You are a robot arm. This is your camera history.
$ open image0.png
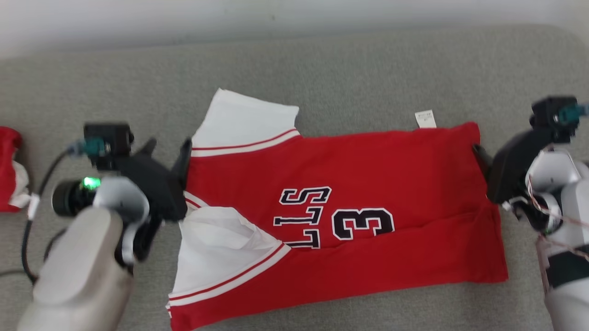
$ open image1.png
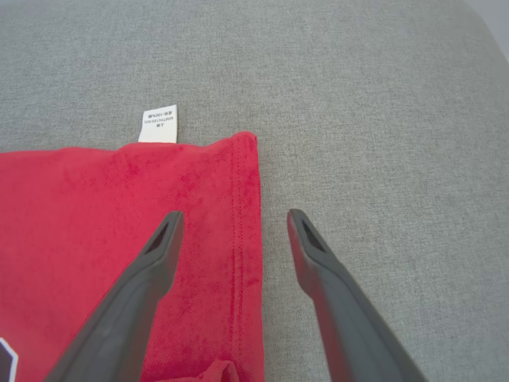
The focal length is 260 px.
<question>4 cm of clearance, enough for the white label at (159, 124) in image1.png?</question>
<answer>Yes.</answer>
